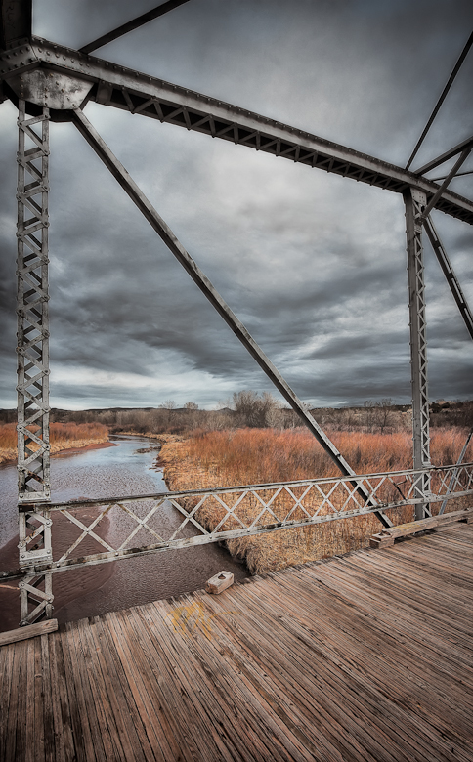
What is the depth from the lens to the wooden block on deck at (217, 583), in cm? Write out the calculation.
Edge pixels: (206, 591), (232, 574)
Actual size parallel to the image plane ~ 39.2 cm
Size in the image = sqrt((232 - 206)**2 + (591 - 574)**2) = 31 px
Focal length ~ 330 px
Distance = focal length * actual size / size in the image = 330 * 39.2 / 31 = 417.3 cm
